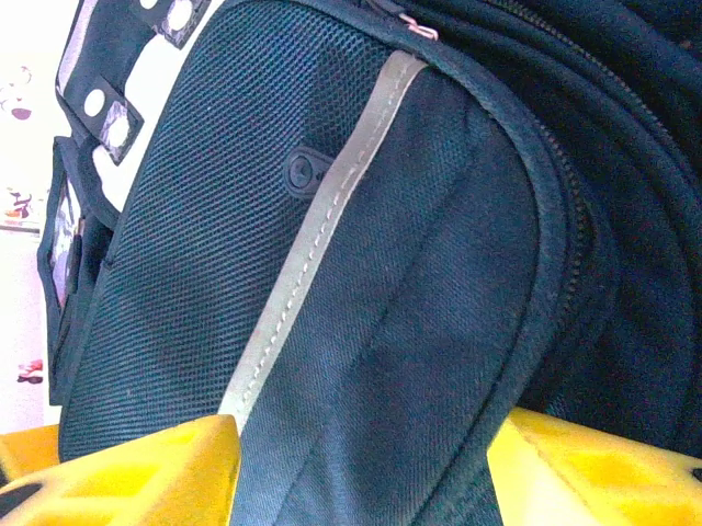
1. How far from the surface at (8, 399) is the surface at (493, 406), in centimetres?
Around 77.5 centimetres.
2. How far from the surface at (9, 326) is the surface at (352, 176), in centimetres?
Around 76.3 centimetres.
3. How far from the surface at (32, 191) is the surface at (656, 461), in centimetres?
Around 78.1 centimetres.
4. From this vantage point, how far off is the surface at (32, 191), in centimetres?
The camera is 62.7 centimetres from the surface at (32, 191).
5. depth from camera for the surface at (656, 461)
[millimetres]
About 65 millimetres.
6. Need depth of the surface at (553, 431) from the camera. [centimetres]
About 7.6 centimetres.
